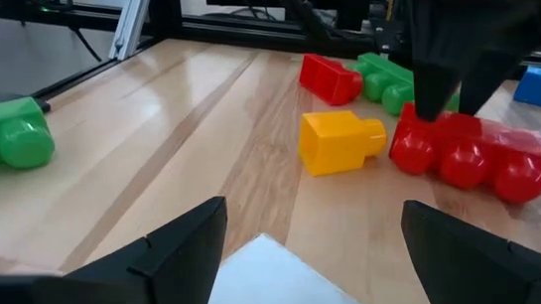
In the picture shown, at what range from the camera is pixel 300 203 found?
19.2 cm

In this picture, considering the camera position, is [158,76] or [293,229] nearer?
[293,229]

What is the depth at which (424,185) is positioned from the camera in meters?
0.21

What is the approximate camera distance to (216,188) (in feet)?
0.66

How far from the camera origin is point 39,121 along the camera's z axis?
0.694 ft

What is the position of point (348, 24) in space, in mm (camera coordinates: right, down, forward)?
(180, -291, 736)

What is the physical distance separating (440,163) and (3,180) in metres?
0.27

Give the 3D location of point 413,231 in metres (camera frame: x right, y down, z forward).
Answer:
(0.044, 0.025, 0.097)

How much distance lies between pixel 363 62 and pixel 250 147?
6.91 inches

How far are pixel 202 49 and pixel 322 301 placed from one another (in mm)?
393

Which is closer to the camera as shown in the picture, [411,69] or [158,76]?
[158,76]

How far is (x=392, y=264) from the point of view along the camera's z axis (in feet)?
0.52

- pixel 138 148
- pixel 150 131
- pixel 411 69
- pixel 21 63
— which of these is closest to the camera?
pixel 138 148

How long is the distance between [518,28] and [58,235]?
312 mm

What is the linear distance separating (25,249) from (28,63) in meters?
2.82

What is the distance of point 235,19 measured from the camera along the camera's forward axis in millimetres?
506

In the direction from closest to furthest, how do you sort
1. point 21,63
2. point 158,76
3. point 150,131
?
point 150,131
point 158,76
point 21,63

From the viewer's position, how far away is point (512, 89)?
37.6cm

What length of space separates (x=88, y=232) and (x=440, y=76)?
20.3 cm

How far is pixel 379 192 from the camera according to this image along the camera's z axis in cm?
20.4

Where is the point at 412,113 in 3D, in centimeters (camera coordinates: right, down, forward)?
(10.1, -2.7, 22.7)

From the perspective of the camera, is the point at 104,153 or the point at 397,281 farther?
the point at 104,153

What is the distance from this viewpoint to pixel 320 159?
208mm
